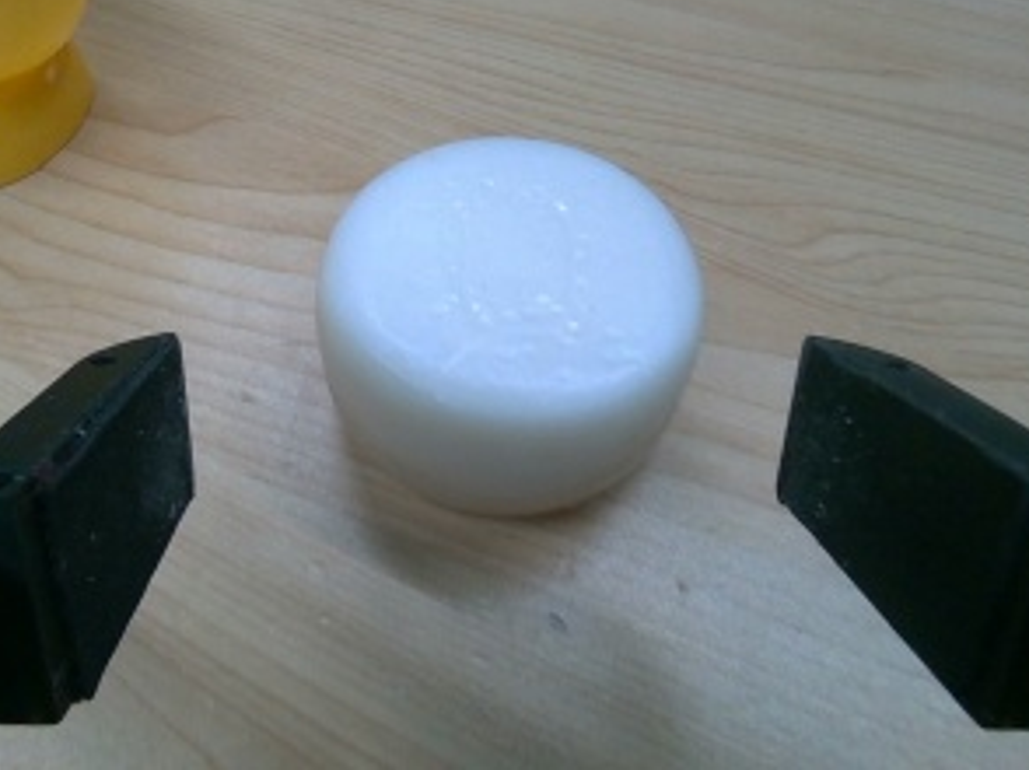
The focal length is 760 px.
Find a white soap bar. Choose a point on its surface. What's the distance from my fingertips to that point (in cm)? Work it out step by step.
Where the fingertips would meet: at (482, 394), depth: about 11.2 cm
White soap bar: at (509, 306), depth: about 11.8 cm
Ahead = object depth - fingertip depth = 11.8 - 11.2 = 0.6 cm
Right of the fingertips: about 0.5 cm
Down from the fingertips: about -1.3 cm
Distance = sqrt(ahead^2 + right^2 + down^2) = sqrt(0.6^2 + 0.5^2 + (-1.3)^2) = 1.5 cm
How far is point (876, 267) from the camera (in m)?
0.170
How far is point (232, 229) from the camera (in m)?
0.178
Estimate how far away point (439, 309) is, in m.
0.117
